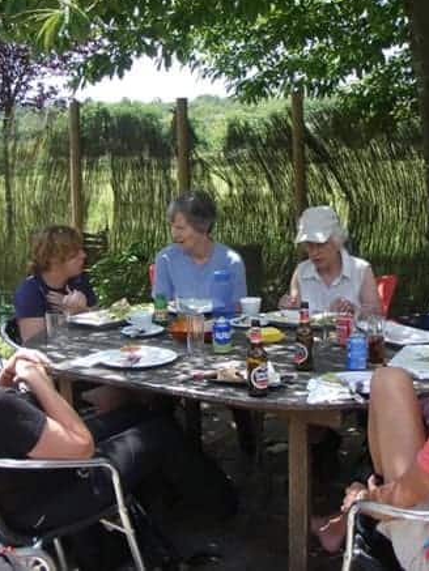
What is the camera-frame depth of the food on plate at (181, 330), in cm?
360.4
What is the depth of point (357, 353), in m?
3.06
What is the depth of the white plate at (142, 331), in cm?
380.1
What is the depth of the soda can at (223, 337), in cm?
340.0
